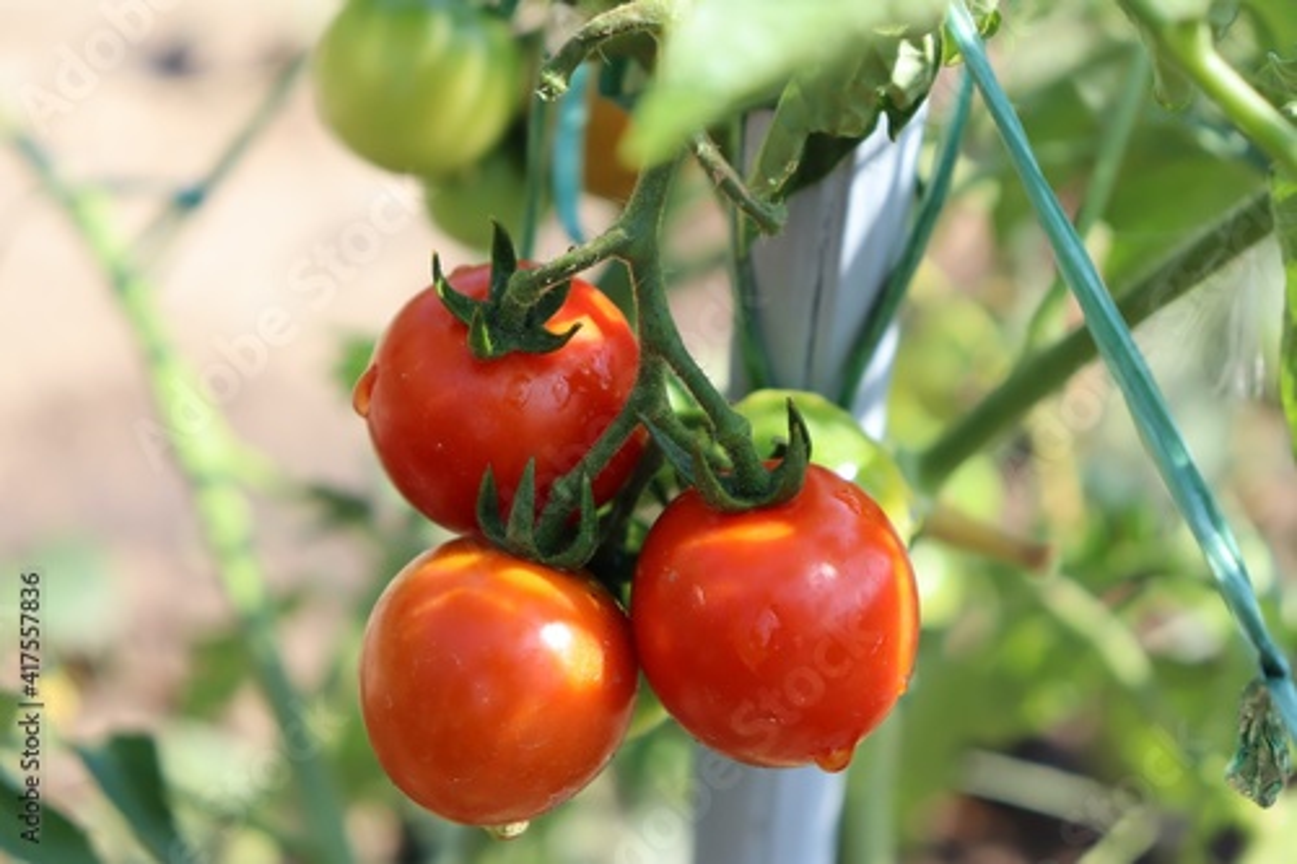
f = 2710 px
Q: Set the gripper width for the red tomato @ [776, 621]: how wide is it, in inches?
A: 1.6 inches.
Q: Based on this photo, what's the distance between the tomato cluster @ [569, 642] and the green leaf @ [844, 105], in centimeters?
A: 8.3 centimeters.
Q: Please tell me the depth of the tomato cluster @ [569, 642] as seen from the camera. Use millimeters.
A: 375 millimeters.
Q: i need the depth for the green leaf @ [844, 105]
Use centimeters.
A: 36.3 centimeters.
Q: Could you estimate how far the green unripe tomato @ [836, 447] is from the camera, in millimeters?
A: 418 millimeters.
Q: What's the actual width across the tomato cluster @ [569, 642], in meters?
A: 0.085 meters.
